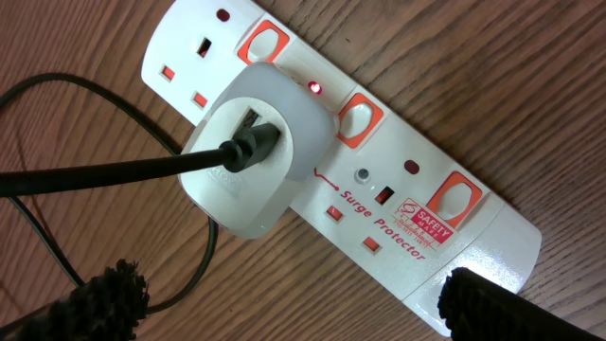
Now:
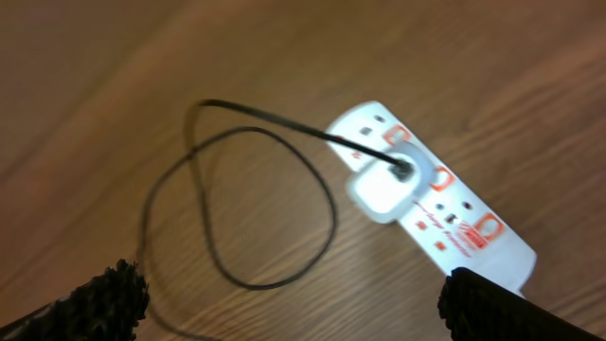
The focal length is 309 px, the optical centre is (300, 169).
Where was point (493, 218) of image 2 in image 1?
[462, 180]
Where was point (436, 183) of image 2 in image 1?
[349, 132]
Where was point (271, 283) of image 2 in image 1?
[156, 304]
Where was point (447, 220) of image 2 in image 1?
[378, 199]
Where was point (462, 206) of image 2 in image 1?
[402, 170]
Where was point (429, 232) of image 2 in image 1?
[349, 224]
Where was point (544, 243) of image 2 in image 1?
[557, 199]
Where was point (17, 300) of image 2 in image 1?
out of view
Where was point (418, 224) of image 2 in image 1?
[328, 211]
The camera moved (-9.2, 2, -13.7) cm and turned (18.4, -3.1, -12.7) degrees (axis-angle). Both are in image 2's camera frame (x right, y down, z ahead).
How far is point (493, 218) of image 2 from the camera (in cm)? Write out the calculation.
Match in image 1: (462, 180)
Lens distortion: small
Without the rotation = (462, 180) rotated by (-18.4, 3.1, 12.7) degrees = (481, 329)
Parallax in y = 329 - 218 = 111 px
Pixels from centre = 329 - 169 = 160 px
Depth = (focal length · move down - pixels from centre · move ahead) / parallax = (309 · 2 - 160 · (-13.7)) / 111 = (618 - (-2192)) / 111 = 2810 / 111 = 25.3 cm
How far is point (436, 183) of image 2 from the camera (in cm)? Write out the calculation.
Match in image 1: (349, 132)
Lens distortion: small
Without the rotation = (349, 132) rotated by (-18.4, 3.1, 12.7) degrees = (363, 246)
Parallax in x = 363 - 436 = -73 px
Pixels from centre = 363 - 300 = 63 px
Depth = (focal length · move right - pixels from centre · move ahead) / parallax = (309 · (-9.2) - 63 · (-13.7)) / (-73) = (-2842.8 - (-863.1)) / (-73) = -1979.7 / (-73) = 27.1 cm
